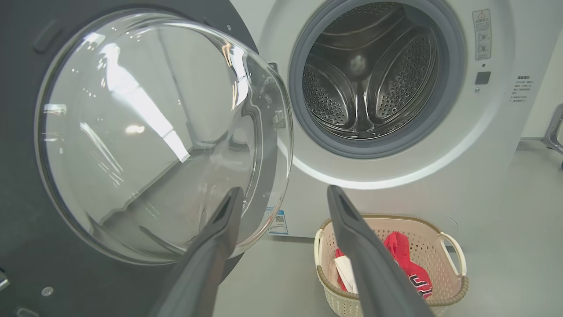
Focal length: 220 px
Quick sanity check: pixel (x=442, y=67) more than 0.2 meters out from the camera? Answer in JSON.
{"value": true}
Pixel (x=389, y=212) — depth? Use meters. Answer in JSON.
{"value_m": 0.572}
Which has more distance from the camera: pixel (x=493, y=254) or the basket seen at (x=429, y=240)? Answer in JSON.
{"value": "pixel (x=493, y=254)"}
